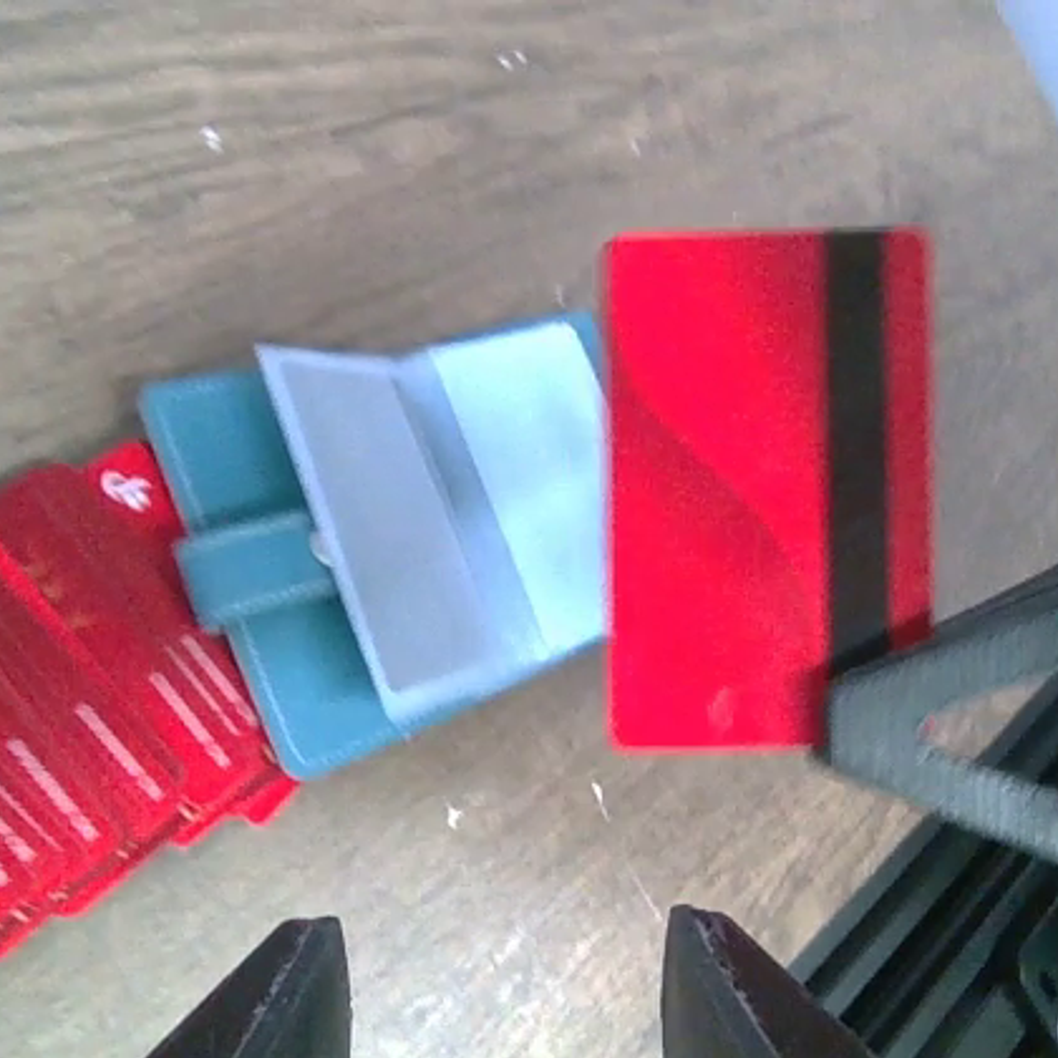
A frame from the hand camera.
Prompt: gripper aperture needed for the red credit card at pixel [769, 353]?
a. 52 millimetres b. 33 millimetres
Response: a. 52 millimetres

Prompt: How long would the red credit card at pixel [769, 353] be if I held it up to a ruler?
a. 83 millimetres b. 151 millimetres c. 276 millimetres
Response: a. 83 millimetres

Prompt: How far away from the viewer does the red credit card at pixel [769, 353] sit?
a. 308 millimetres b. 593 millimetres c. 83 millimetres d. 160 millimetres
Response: d. 160 millimetres

